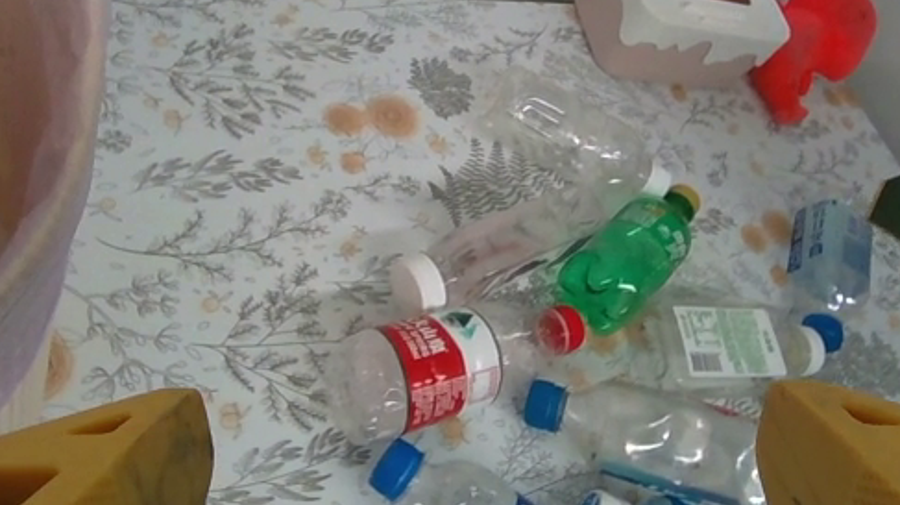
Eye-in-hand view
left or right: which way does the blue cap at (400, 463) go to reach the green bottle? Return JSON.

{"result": "right"}

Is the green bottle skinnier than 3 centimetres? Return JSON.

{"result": false}

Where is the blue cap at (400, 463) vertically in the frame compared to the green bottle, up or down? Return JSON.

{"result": "down"}

